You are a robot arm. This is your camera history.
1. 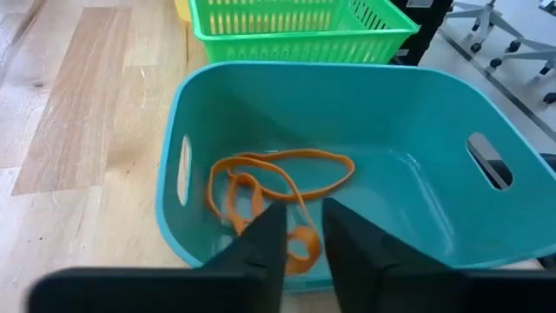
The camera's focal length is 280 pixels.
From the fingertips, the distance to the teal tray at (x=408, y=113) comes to 4in.
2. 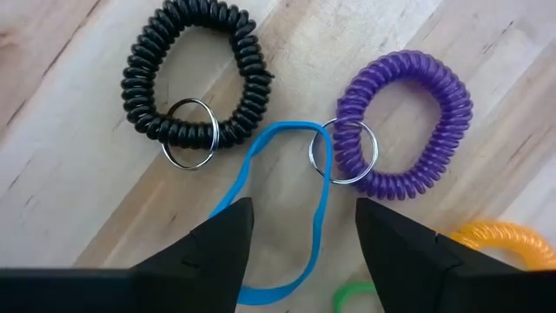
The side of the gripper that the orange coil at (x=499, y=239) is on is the right.
